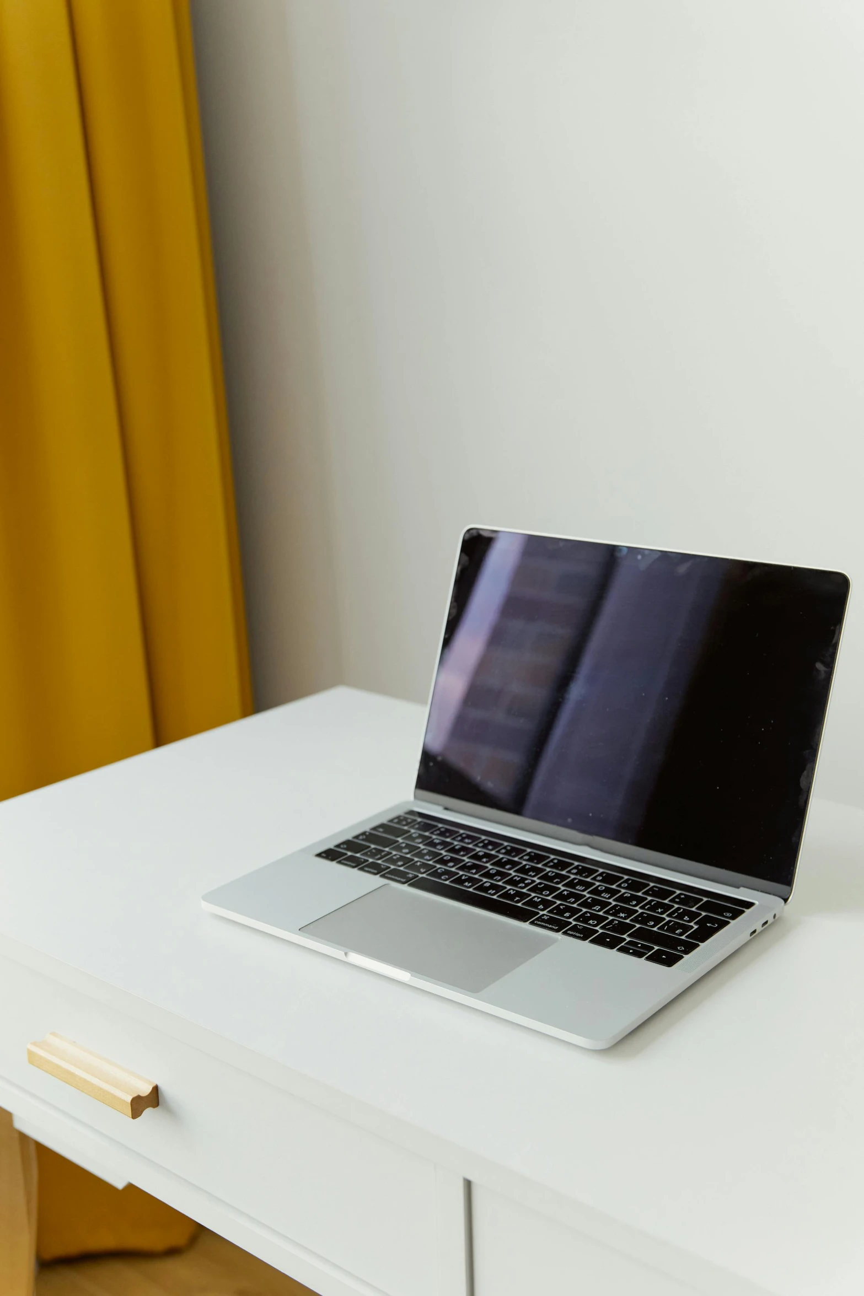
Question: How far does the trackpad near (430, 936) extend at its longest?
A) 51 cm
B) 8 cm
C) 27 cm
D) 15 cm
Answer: D) 15 cm

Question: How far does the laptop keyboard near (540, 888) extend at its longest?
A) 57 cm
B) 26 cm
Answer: B) 26 cm

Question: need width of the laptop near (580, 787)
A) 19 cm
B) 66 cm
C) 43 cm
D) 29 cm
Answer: D) 29 cm

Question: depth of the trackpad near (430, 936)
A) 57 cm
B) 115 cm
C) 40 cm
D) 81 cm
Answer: B) 115 cm

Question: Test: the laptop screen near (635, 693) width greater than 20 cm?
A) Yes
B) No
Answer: A) Yes

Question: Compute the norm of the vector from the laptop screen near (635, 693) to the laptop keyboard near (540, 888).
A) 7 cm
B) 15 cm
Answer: B) 15 cm

